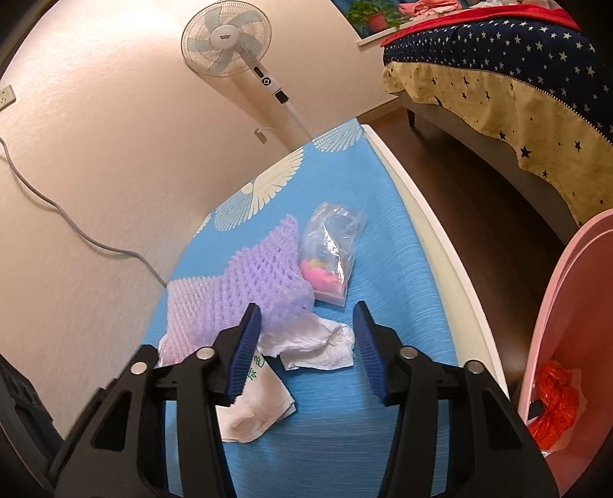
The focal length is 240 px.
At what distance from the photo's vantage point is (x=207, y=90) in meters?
0.835

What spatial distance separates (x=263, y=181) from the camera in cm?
47.2

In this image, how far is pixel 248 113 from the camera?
3.680ft

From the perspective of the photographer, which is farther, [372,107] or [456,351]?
[372,107]

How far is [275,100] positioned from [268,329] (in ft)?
4.674

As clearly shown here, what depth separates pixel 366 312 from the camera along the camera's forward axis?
0.106 m

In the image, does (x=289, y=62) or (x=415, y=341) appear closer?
(x=415, y=341)

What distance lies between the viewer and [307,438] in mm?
111

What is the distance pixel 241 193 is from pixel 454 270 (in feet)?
1.544

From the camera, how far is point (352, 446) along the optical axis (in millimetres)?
94

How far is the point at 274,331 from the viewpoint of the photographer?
141 mm

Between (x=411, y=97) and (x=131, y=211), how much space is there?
2.663 ft

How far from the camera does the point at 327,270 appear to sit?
18.1cm

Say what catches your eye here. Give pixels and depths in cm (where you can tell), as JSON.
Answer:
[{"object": "pink bin", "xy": [567, 307]}, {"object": "pedestal fan", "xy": [226, 38]}, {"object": "clear plastic bag", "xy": [330, 249]}, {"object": "crumpled white tissue", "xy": [310, 345], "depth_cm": 13.4}, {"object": "purple foam net", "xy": [257, 276]}, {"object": "orange-red bag", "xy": [556, 406]}]

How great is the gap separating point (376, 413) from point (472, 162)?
87.1 cm

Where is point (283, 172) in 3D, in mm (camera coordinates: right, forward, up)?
(-44, 437, 153)

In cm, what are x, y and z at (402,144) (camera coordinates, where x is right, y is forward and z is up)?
(45.0, 95.6, 50.0)

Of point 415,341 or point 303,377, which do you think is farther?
point 303,377
